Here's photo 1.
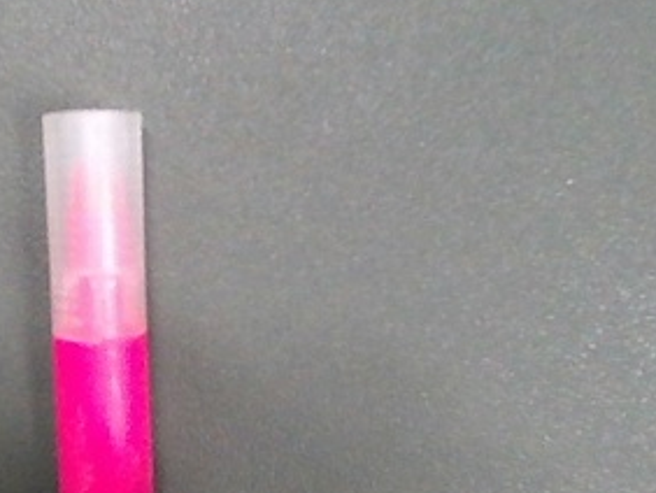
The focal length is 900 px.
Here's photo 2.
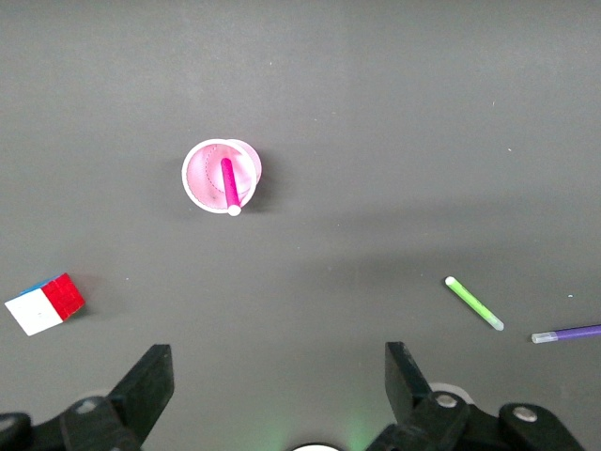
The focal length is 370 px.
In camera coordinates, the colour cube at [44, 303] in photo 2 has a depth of 52.4 centimetres.
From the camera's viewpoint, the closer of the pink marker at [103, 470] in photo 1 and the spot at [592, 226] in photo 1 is the pink marker at [103, 470] in photo 1.
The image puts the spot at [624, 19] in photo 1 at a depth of 15.8 centimetres.
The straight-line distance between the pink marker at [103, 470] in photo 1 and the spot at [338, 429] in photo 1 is 4.1 centimetres.
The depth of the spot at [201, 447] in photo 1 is 15.2 centimetres.
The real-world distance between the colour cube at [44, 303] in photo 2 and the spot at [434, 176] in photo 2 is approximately 60.0 centimetres.
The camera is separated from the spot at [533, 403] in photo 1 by 16.1 centimetres.
